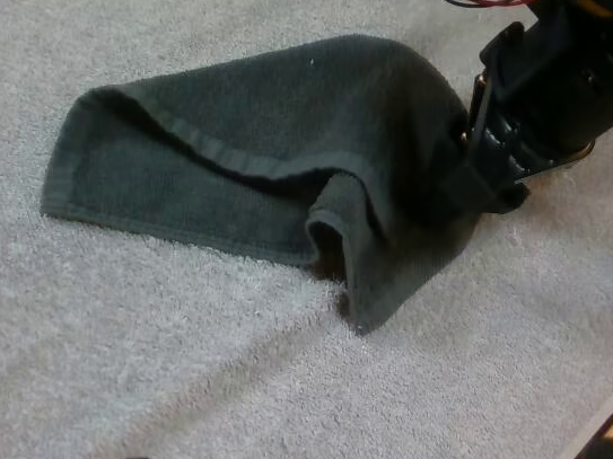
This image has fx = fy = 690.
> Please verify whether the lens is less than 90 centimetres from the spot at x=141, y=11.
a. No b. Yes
b
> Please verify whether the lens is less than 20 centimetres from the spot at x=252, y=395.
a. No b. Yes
a
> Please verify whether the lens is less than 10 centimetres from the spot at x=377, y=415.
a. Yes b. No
b
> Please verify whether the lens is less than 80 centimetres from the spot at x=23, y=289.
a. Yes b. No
a
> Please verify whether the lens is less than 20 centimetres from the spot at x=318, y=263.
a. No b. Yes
a
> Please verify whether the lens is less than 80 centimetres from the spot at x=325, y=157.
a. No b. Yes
b
